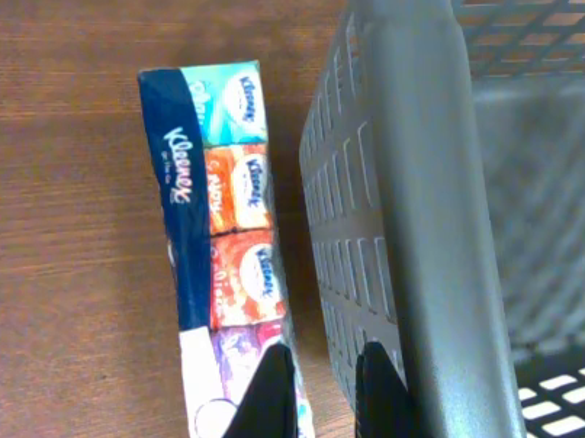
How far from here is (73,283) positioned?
0.327 metres

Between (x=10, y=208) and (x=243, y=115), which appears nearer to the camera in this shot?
(x=243, y=115)

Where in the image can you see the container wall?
(437, 203)

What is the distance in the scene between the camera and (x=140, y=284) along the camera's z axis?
33.4cm

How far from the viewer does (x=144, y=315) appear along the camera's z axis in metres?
0.333

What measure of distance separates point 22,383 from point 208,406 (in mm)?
127

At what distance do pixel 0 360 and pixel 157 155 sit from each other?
16.3cm

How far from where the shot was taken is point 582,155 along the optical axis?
0.363 m

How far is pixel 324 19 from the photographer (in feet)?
1.223

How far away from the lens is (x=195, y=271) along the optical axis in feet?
0.925

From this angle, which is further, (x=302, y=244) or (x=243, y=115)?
(x=302, y=244)

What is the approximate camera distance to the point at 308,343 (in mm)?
350

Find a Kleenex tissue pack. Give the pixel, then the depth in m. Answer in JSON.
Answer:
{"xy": [212, 189], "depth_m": 0.286}

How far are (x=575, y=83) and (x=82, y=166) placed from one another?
386mm

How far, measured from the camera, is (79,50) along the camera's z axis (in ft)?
1.116

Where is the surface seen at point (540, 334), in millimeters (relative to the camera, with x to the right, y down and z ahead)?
(195, 91, 351)

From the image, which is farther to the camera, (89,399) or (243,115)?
(89,399)

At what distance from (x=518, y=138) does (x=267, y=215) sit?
0.710 ft

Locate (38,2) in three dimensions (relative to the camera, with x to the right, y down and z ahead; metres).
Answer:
(-0.172, -0.148, 0.338)
